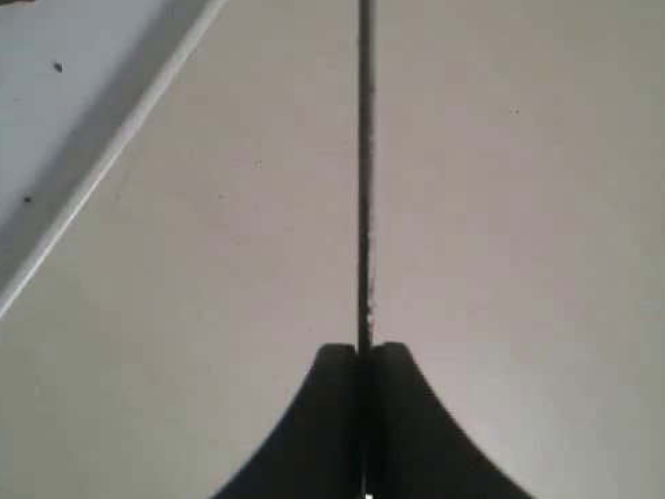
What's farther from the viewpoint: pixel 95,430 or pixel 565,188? pixel 565,188
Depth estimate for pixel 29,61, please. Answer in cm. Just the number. 27.5
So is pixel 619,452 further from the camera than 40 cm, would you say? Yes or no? yes
